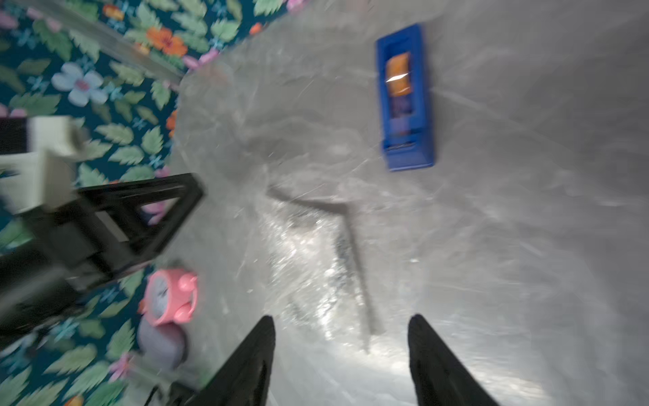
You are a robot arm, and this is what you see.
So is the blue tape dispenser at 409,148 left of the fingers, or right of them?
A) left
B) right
B
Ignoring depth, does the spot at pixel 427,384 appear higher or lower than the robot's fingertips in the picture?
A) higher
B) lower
B
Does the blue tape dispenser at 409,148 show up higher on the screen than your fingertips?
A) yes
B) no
A
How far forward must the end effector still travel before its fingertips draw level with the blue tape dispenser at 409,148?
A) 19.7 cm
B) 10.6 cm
A
